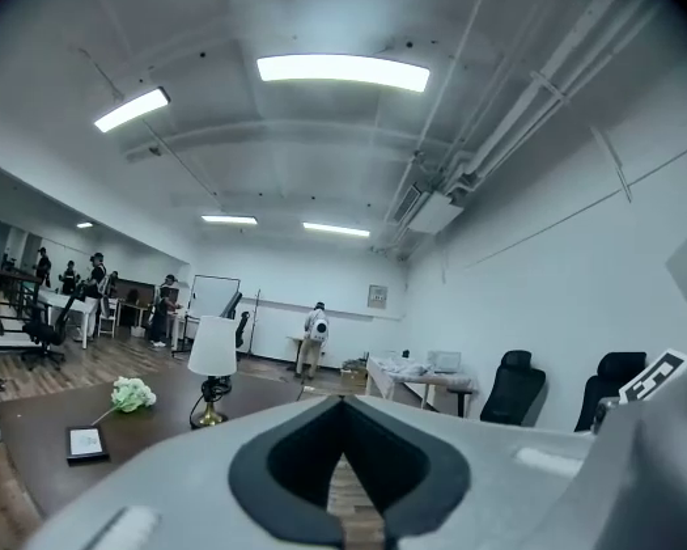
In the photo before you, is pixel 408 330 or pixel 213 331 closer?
pixel 213 331

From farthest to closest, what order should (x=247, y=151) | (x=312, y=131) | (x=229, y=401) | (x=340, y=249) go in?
1. (x=340, y=249)
2. (x=247, y=151)
3. (x=312, y=131)
4. (x=229, y=401)

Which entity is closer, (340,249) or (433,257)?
(433,257)

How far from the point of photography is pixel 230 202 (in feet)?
12.047

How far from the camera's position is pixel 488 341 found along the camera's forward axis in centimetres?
172.2

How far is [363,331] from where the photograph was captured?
431.8 cm

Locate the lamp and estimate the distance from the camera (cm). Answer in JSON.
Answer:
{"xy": [212, 367], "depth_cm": 46.9}

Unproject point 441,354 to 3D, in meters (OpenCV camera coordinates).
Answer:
(1.025, 0.801, 1.825)

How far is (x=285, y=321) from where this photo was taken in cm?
417.2

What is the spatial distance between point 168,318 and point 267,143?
4265 millimetres

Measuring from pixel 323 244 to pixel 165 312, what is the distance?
12.939ft

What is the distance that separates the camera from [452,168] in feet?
6.187

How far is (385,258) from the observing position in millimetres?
4636

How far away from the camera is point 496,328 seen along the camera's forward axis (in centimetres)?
165.9

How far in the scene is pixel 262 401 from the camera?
2.489ft

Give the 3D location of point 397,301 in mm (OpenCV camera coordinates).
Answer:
(1246, 610, 4462)

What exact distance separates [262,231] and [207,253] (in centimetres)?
154.0

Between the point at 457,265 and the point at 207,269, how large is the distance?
5177 mm
